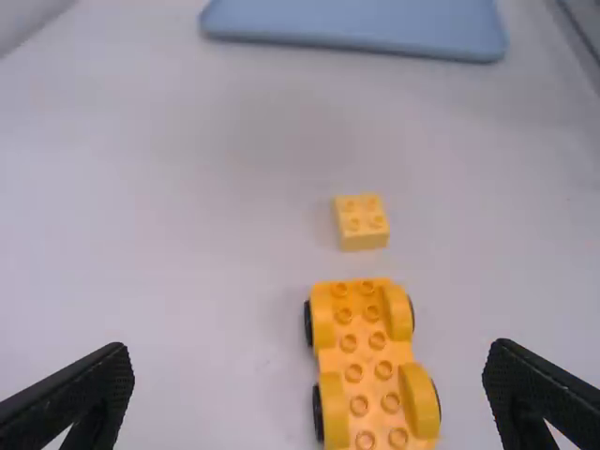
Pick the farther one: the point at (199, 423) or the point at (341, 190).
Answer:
point at (341, 190)
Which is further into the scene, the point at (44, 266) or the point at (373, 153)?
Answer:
point at (373, 153)
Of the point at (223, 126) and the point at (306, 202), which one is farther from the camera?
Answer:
point at (223, 126)
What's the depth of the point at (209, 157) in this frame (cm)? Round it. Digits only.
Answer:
32
